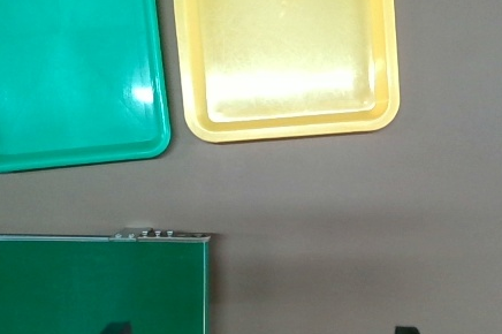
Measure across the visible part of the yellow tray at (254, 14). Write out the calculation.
Real size ≈ 26.2 cm
Edge pixels: (176, 20), (392, 5)
Apparent size = √((392 − 176)² + (20 − 5)²) = 217 px
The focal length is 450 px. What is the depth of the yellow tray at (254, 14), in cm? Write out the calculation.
Distance from the camera = focal length × real size ÷ apparent size = 450 × 26.2 ÷ 217 = 54.3 cm
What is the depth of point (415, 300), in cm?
59.4
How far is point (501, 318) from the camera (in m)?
0.60
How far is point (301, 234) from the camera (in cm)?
58.4
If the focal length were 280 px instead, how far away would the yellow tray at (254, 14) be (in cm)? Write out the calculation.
Distance from the camera = focal length × real size ÷ apparent size = 280 × 26.2 ÷ 217 = 33.8 cm
